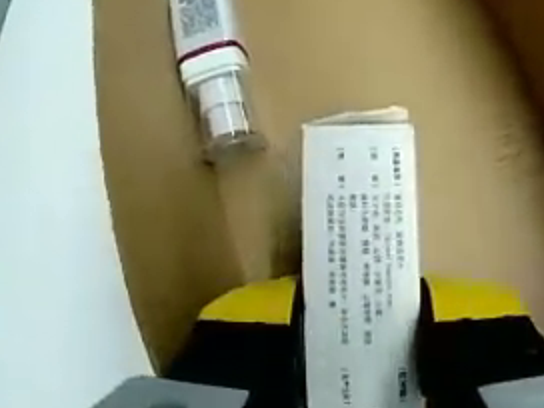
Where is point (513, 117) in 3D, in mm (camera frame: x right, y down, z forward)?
(105, -35, 160)

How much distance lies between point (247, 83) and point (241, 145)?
27mm

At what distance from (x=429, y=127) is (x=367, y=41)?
0.05m

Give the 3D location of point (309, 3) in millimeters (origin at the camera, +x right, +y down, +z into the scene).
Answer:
(16, -95, 184)

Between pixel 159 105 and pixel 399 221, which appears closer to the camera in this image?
pixel 399 221

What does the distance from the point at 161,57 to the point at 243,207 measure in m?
0.07

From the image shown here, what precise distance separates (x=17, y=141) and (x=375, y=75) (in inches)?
8.21

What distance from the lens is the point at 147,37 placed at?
144 millimetres

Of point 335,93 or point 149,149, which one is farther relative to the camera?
point 335,93

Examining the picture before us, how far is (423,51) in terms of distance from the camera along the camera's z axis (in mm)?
171

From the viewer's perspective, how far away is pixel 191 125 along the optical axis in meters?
0.17

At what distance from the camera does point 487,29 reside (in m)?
0.17

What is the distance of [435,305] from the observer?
9.2 centimetres

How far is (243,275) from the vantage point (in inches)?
7.03

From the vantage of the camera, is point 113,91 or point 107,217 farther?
point 107,217

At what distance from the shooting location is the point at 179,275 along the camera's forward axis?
12.3 cm

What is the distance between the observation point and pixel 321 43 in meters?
0.18

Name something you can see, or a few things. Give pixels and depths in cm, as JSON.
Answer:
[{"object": "small bottle", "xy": [203, 33], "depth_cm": 16.4}, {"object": "white table", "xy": [51, 223], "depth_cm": 21.0}, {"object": "small printed carton", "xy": [365, 323], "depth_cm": 9.8}]
